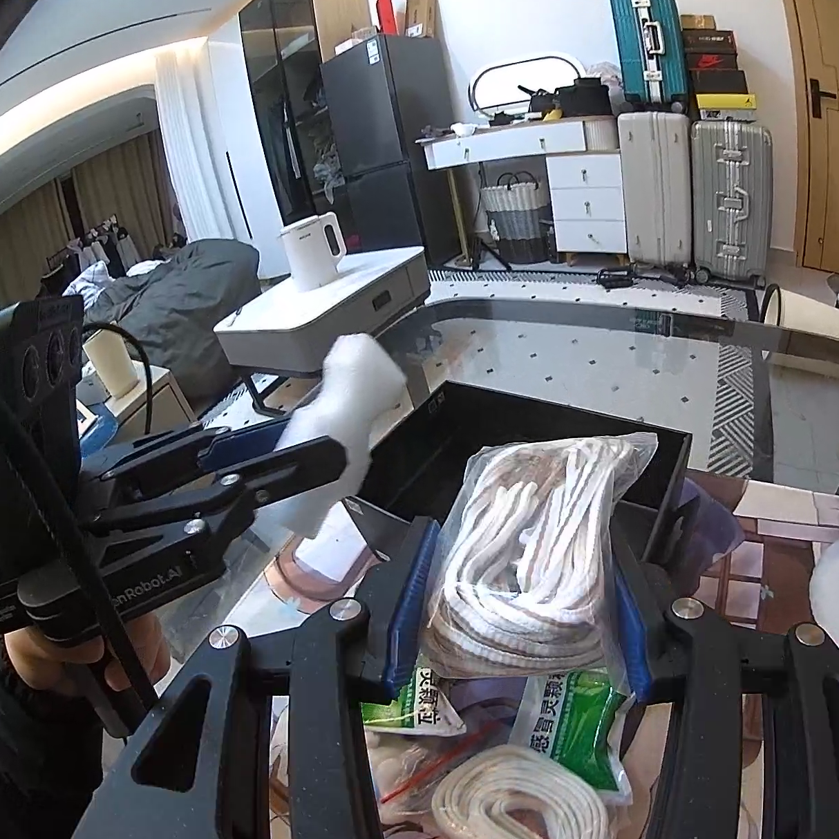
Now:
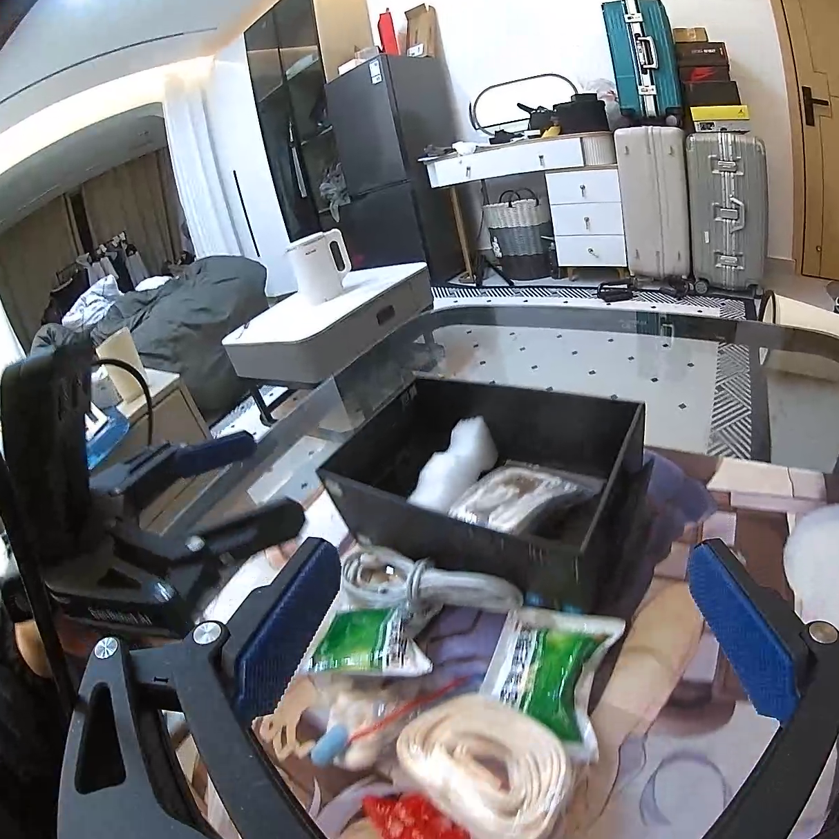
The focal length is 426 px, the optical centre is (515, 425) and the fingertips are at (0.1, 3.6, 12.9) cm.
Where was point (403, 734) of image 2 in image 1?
[439, 791]
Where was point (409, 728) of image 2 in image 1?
[444, 784]
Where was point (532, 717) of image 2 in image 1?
[565, 765]
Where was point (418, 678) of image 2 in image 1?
[452, 736]
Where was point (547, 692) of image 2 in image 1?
[579, 738]
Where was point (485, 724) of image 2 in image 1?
[520, 776]
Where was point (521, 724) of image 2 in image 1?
[555, 773]
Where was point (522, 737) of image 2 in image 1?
[560, 789]
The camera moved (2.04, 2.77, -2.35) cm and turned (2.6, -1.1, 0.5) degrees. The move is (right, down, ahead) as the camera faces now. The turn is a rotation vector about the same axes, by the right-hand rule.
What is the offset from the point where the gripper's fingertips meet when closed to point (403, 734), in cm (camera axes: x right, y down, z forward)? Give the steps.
Same point in image 1: (439, 791)
Lens distortion: too large to triangulate
Depth by eye ≈ 14.7 cm
Right of the camera ≈ -5.0 cm
Down from the camera ≈ 13.7 cm
From the fingertips = (right, down, depth) − fingertips = (-5.0, 13.7, 14.7) − (0.1, 3.6, 12.9) = (-5.1, 10.1, 1.8) cm
Between the fingers? no
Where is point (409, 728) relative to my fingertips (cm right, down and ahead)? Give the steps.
Same point in image 1: (444, 784)
Lens distortion: too large to triangulate
Depth by eye ≈ 15.1 cm
Right of the camera ≈ -4.8 cm
Down from the camera ≈ 13.6 cm
From the fingertips = (right, down, depth) − fingertips = (-4.8, 13.6, 15.1) − (0.1, 3.6, 12.9) = (-4.9, 10.0, 2.2) cm
Between the fingers? no
